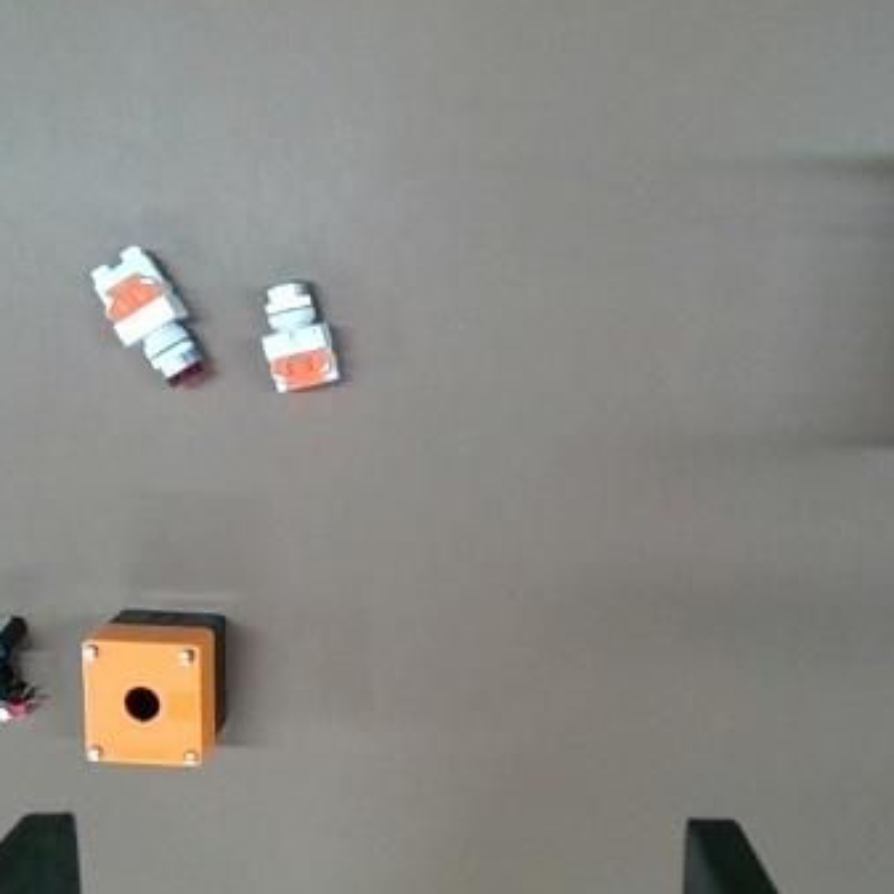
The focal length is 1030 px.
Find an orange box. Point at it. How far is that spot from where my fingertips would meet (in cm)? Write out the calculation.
Where the fingertips would meet: at (381, 877), depth ≈ 16.4 cm
Orange box: at (152, 661), depth ≈ 60.8 cm
Ahead = object depth - fingertip depth = 60.8 - 16.4 = 44.4 cm
Right of the fingertips ≈ -16.4 cm
Down from the fingertips ≈ 4.0 cm
Straight-line distance = √(ahead² + right² + down²) = √(44.4² + (-16.4)² + 4.0²) = 47.5 cm
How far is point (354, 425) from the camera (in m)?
0.641
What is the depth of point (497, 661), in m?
0.665
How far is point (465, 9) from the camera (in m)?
0.594
